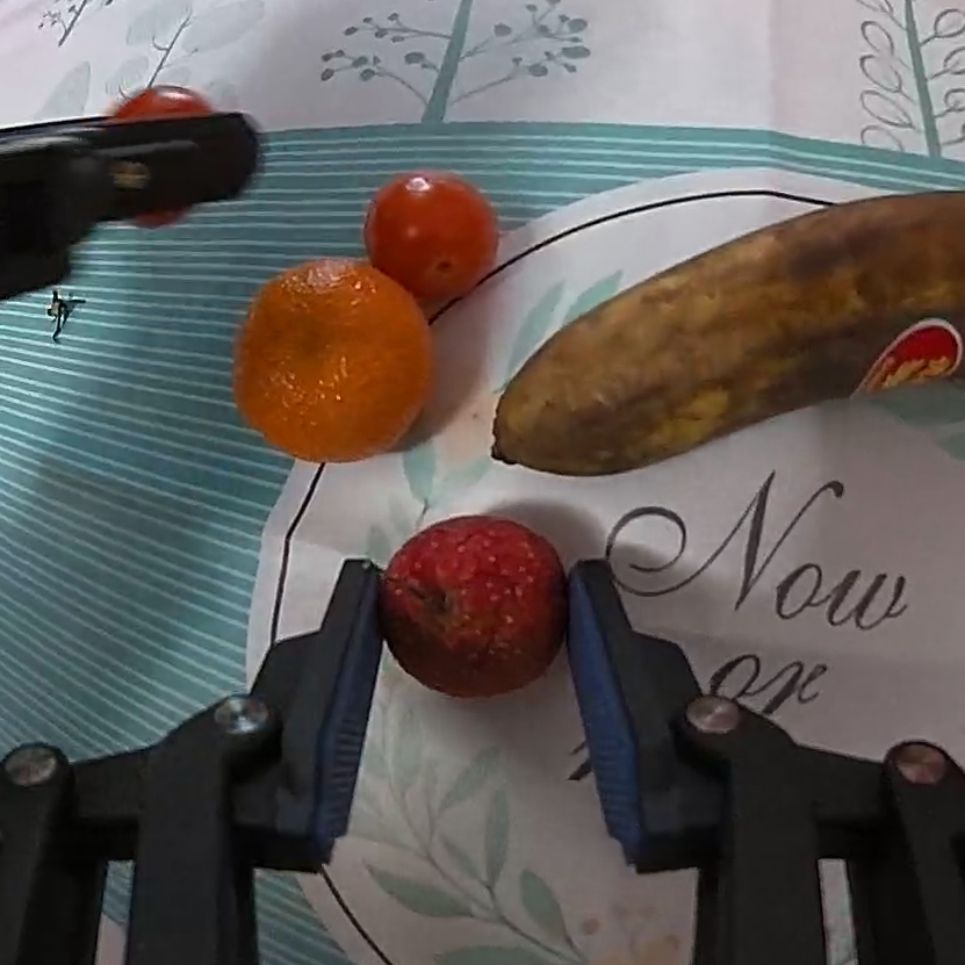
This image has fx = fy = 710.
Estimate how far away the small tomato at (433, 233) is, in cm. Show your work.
Physical span ≈ 2.9 cm
Edge pixels: (381, 188), (482, 277)
Span in pixels = √((482 − 381)² + (277 − 188)²) = 135 px
Depth = focal length × physical span ÷ span in pixels = 710 × 2.9 ÷ 135 = 15.3 cm
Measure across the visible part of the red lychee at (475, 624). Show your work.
Physical span ≈ 3.2 cm
Edge pixels: (469, 516), (480, 698)
Span in pixels = √((480 − 469)² + (698 − 516)²) = 182 px
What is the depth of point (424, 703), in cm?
13.1
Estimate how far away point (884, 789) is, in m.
0.064
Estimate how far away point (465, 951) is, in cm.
11.1
